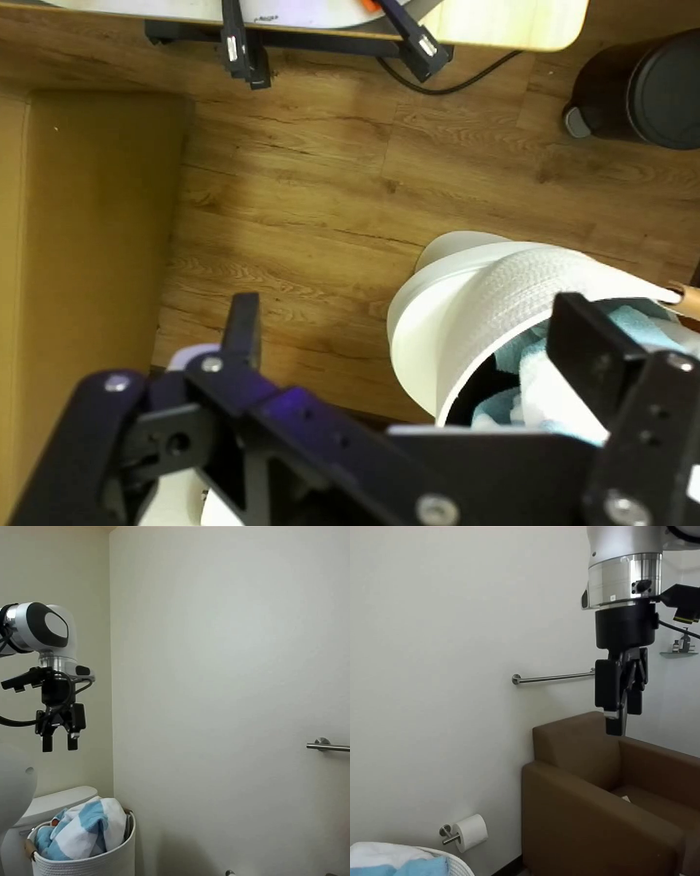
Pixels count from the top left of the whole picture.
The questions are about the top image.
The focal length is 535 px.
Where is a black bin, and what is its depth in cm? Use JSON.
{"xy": [692, 87], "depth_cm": 92.6}
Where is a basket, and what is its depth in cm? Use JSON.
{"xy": [517, 300], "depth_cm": 61.6}
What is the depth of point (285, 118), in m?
1.286
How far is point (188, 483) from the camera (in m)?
1.099
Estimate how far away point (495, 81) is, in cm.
123.0
